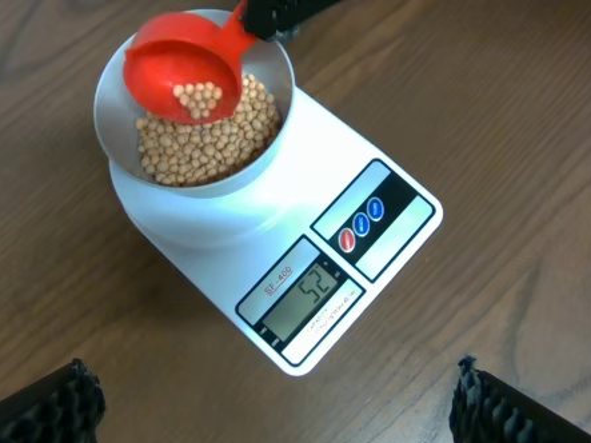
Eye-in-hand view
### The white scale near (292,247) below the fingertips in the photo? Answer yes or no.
no

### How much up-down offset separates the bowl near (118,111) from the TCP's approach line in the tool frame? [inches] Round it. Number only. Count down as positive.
-1

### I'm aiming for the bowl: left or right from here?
left

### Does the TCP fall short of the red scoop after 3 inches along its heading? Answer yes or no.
yes

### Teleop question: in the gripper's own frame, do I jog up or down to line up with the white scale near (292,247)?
down

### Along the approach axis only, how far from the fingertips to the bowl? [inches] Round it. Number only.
8

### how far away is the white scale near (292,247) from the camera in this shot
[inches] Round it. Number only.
11

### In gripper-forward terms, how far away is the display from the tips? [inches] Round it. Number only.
7

